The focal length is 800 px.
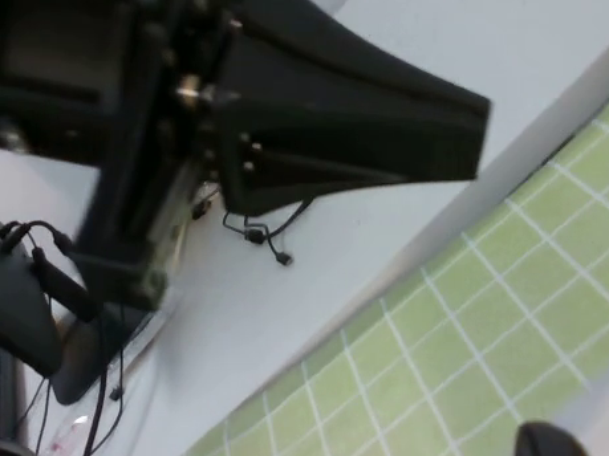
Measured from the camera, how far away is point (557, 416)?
0.424 metres

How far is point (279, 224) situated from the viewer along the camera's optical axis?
34.30 inches

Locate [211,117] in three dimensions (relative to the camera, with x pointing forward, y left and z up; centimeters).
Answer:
(23.2, 2.7, 3.2)

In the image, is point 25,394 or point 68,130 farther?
point 25,394

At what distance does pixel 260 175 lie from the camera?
25.3 centimetres

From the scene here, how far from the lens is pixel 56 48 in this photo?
0.777 feet

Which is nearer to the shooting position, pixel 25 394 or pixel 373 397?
pixel 373 397

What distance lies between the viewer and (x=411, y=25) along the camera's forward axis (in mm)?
972

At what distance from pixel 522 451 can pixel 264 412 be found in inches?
21.15

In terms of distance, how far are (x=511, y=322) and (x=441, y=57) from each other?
42.7 centimetres

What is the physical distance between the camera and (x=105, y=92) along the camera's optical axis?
23.4 centimetres

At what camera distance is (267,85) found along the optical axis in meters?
0.230

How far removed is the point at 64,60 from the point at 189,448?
502 millimetres

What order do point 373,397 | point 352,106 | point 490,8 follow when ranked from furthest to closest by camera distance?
point 490,8
point 373,397
point 352,106

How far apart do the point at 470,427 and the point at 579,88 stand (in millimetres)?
308

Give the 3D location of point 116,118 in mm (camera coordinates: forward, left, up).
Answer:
(232, 54, 31)

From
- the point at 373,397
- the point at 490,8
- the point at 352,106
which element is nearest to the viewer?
the point at 352,106

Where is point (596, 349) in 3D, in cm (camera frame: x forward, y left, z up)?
(43.5, -15.8, -6.6)

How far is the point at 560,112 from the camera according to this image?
64.2 cm

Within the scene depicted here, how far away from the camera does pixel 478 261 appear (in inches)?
22.20

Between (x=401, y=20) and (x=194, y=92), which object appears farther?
(x=401, y=20)

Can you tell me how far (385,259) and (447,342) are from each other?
0.495 ft

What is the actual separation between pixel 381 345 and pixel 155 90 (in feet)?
1.264
